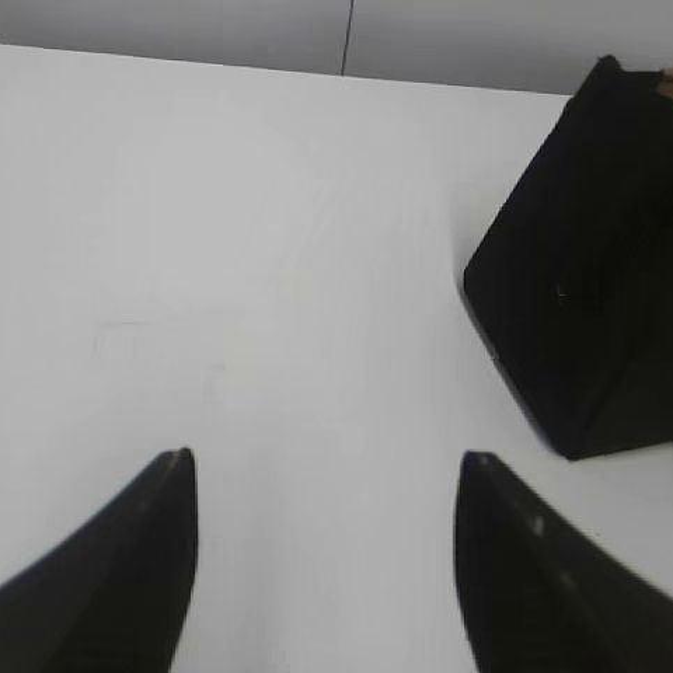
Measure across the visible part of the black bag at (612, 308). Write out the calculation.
True size ~ 22.2 cm
Endpoints: (612, 59), (612, 450)
Apparent size = 450 - 59 = 391 px
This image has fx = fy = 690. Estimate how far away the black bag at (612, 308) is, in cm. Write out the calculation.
Depth = focal length * true size / apparent size = 690 * 22.2 / 391 = 39.2 cm
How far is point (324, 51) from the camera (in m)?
0.74
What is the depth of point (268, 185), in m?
0.59
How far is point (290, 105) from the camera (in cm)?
67.5
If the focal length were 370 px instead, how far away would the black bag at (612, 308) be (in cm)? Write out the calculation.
Depth = focal length * true size / apparent size = 370 * 22.2 / 391 = 21.0 cm
